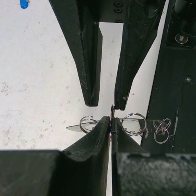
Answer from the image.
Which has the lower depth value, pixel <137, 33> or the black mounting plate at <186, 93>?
Pixel <137, 33>.
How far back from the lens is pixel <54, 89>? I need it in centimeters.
About 43.5 cm.
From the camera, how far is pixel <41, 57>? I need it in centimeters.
About 47.2 cm.
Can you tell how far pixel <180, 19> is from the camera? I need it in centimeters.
About 42.1 cm.
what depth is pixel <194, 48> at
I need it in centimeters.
About 39.6 cm.
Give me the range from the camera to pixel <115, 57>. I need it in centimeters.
About 43.0 cm.
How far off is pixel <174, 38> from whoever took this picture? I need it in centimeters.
About 40.9 cm.
